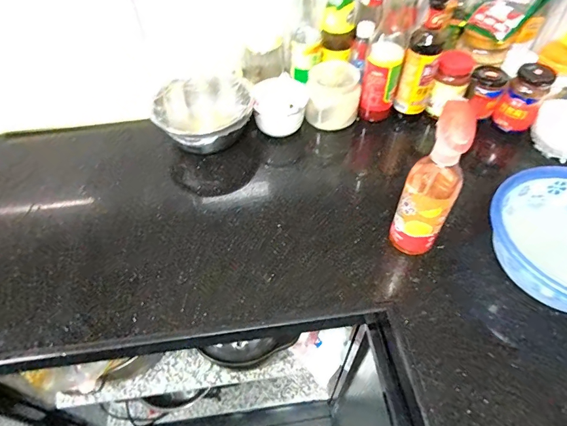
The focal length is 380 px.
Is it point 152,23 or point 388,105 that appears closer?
point 388,105

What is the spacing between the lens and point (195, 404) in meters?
1.099

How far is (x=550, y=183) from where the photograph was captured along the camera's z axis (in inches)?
24.38

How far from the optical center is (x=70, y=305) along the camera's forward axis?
1.846 ft

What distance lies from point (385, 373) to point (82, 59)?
48.48 inches

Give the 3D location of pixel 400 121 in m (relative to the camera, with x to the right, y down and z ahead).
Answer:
(0.247, -0.194, 0.814)

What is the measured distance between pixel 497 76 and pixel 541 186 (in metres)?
0.240

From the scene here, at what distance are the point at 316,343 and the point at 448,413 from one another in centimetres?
43.9

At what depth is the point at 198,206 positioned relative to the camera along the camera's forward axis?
2.236 feet

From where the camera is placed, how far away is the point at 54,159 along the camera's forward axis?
2.481 ft

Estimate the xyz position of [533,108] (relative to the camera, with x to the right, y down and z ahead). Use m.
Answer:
(0.465, -0.194, 0.722)

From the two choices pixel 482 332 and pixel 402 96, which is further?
pixel 402 96

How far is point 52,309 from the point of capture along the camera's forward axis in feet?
1.835

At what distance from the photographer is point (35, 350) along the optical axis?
0.519m

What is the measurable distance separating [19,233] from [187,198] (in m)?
0.287

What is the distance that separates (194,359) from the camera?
90.3 centimetres

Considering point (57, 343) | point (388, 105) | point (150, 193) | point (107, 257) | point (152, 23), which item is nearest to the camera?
point (57, 343)

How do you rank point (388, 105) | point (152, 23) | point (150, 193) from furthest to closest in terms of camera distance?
point (152, 23)
point (388, 105)
point (150, 193)

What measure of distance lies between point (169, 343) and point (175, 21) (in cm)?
74.4

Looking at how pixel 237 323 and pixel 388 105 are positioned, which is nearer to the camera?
pixel 237 323

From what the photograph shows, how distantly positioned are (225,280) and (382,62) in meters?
0.485

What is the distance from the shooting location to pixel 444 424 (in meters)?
0.468

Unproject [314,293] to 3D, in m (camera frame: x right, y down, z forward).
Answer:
(0.045, 0.120, 0.567)
